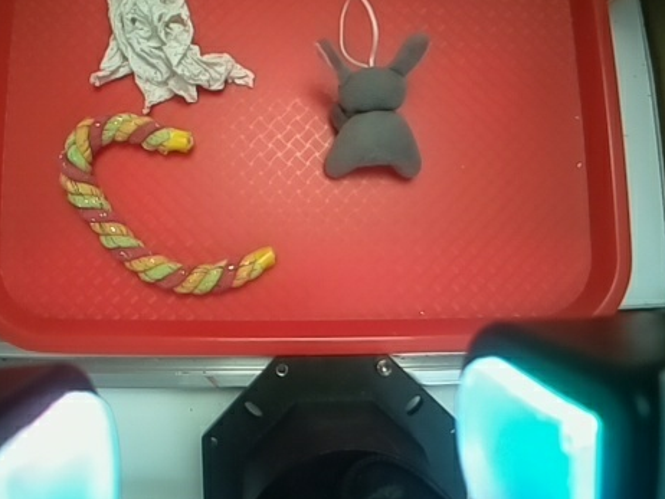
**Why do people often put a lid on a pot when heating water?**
A lid traps heat and steam, so the water boils faster.

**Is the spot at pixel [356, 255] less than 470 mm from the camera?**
Yes.

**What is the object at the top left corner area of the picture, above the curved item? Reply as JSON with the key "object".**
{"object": "crumpled whitish paper or cloth"}

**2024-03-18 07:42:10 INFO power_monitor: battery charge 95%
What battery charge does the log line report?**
95%

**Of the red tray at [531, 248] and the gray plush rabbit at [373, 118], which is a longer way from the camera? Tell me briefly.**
The red tray, by depth.

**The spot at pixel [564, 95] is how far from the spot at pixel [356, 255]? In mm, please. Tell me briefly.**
176 mm or so.

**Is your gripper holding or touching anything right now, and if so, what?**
Nothing

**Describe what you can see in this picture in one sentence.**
A red tray holds a gray rabbit-shaped ornament with a loop, a twisted multicolored rope-like item bent into a curve, and a crumpled whitish piece of paper or cloth, with parts of the gripper visible along the bottom.

